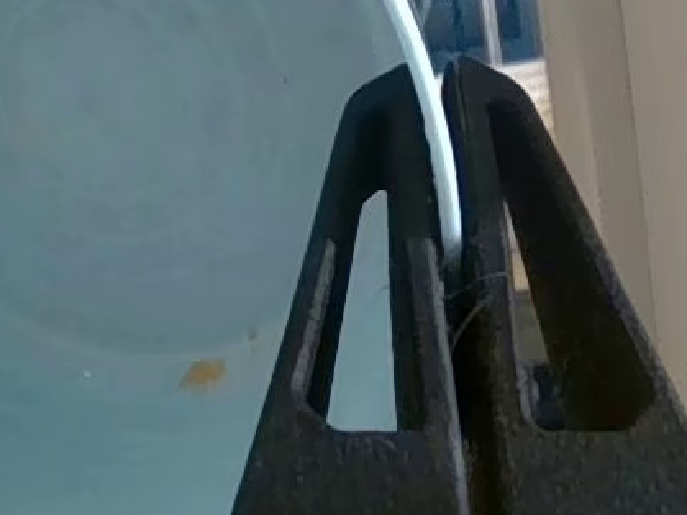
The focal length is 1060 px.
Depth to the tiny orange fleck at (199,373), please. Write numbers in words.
One hundred sixty-one millimetres
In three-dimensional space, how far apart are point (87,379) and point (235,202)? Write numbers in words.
Thirty-seven millimetres
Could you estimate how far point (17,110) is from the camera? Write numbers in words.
One hundred fifty millimetres
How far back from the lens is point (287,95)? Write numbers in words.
One hundred forty millimetres
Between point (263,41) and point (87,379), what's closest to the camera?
Point (263,41)
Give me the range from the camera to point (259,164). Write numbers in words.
One hundred forty-seven millimetres
